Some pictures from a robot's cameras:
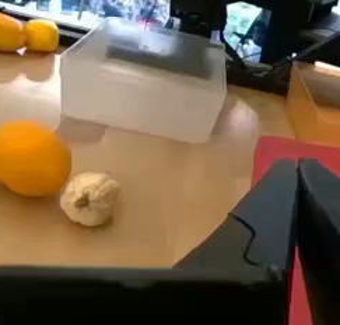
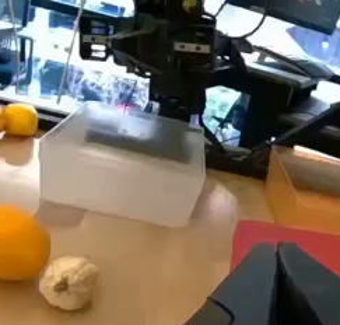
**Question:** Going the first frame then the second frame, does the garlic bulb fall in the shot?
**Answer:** yes

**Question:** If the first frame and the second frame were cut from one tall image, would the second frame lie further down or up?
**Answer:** up

